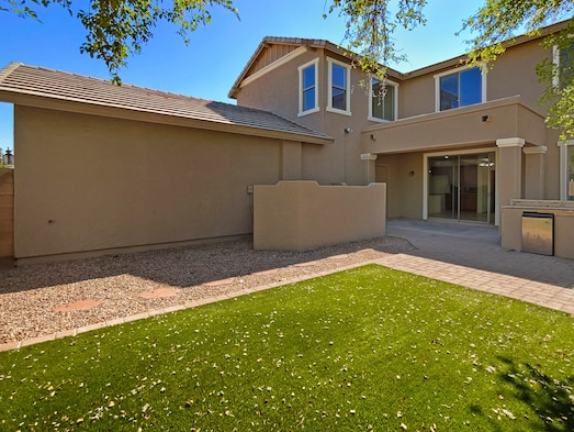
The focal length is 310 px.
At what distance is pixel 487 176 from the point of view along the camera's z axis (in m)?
13.1

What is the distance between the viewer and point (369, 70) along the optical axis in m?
7.42

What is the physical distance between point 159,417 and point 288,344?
5.00 feet

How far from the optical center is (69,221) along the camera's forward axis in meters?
8.01

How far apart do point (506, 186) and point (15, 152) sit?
44.4ft

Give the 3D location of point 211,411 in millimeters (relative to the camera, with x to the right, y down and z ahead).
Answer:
(-616, 1626, 2683)

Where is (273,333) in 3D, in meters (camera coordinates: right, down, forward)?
(-0.15, 1.50, 4.02)

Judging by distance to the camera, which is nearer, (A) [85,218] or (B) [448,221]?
(A) [85,218]

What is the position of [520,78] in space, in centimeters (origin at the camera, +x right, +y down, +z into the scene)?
(962, -563, 1188)

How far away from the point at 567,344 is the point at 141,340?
5.20m

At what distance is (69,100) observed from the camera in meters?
7.57

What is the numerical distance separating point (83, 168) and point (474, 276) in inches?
376

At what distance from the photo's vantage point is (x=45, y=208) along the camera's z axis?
7711mm

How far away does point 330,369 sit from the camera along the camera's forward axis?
3211mm

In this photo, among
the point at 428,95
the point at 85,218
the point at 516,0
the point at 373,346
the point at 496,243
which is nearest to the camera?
the point at 373,346

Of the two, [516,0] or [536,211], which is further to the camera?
[536,211]

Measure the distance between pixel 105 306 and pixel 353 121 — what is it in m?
12.4

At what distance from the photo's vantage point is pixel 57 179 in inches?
308

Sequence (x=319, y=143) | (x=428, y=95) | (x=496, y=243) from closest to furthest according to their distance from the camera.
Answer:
(x=496, y=243)
(x=319, y=143)
(x=428, y=95)

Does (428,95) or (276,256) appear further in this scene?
(428,95)

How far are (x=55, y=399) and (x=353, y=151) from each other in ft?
44.3

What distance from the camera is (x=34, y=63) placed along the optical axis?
950cm

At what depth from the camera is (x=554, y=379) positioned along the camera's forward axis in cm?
294
